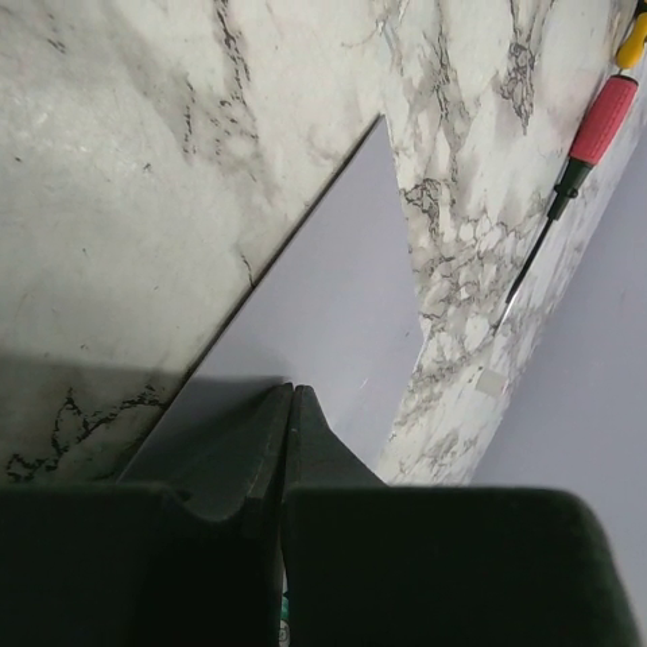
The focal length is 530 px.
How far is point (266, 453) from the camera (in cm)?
9.4
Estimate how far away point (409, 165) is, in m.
0.161
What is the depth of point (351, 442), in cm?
22.4
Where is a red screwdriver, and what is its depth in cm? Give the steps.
Pixel: (601, 121)
Endpoints: (493, 327), (626, 77)
Size in pixels = sqrt((626 - 493)^2 + (327 - 77)^2) = 283 px
True size ≈ 18.3 cm
Depth = focal length * true size / size in pixels = 530 * 18.3 / 283 = 34.3 cm
